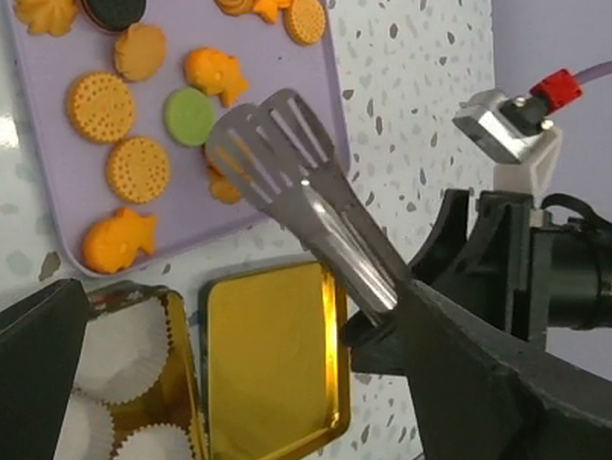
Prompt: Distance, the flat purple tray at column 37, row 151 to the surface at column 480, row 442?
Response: 0.343 metres.

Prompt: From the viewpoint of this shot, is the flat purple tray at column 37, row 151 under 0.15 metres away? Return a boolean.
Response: False

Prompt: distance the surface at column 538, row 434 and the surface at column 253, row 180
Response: 0.269 metres.

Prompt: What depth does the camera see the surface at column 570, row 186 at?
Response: 0.840 metres.

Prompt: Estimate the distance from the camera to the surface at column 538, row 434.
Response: 0.077 metres.

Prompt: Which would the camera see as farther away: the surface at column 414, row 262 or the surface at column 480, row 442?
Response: The surface at column 414, row 262.

